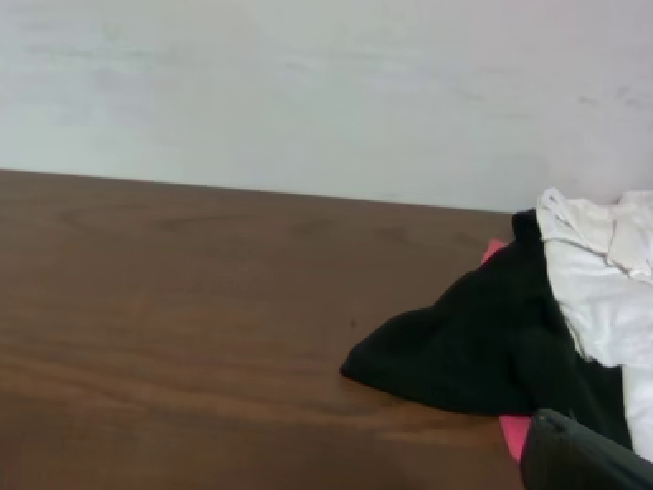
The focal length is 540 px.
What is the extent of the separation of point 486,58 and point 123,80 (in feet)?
1.228

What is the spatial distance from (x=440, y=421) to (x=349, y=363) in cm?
6.7

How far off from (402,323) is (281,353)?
89mm

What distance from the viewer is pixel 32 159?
0.594m

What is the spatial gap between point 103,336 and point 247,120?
303mm

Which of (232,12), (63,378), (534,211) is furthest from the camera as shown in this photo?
(534,211)

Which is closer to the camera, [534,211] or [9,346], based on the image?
[9,346]

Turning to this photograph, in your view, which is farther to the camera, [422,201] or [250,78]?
[422,201]

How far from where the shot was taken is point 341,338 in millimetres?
402

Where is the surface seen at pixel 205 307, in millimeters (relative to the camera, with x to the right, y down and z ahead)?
(-95, 49, 413)

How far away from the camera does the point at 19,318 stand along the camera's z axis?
0.370m

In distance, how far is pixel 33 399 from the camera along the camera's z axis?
30.6 cm

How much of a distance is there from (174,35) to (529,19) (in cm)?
34.8

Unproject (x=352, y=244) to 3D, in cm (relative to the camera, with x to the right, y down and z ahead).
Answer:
(2.4, 0.0, 53.6)

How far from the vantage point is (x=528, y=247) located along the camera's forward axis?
524 mm

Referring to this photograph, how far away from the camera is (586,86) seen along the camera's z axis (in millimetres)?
585

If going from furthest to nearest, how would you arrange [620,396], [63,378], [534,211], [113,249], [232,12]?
1. [534,211]
2. [232,12]
3. [113,249]
4. [620,396]
5. [63,378]

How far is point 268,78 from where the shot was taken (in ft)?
1.842

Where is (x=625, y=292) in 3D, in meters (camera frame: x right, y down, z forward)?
(0.233, 0.038, 0.454)

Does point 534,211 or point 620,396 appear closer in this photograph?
point 620,396

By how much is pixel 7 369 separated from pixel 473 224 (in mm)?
473

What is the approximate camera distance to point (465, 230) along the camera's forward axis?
59.2 cm

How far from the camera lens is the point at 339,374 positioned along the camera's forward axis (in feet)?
1.201
